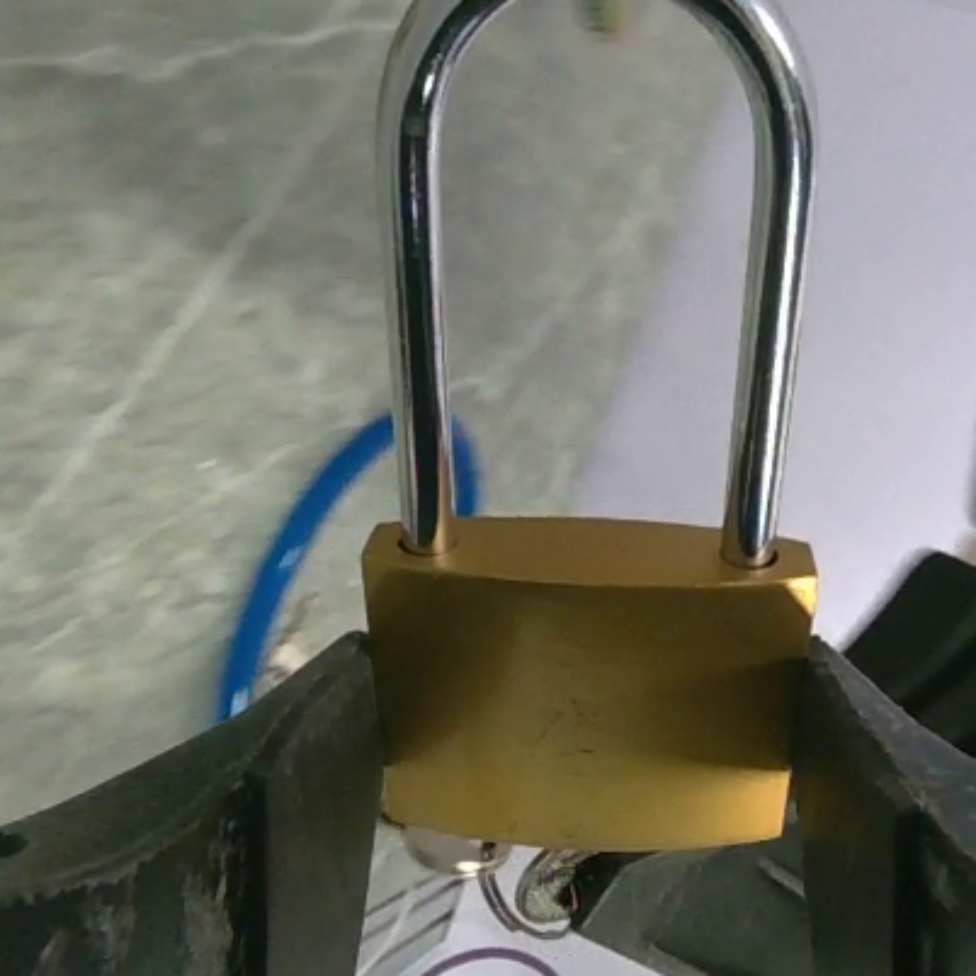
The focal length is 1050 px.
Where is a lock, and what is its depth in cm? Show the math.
Position in the image: (588, 639)
Opposite edges: (396, 399), (790, 399)
Apparent span = 790 - 396 = 394 px
True span ≈ 4.5 cm
Depth = focal length * true span / apparent span = 1050 * 4.5 / 394 = 12.0 cm
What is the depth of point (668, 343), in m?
0.787
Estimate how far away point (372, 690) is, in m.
0.129
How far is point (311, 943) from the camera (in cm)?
10.4
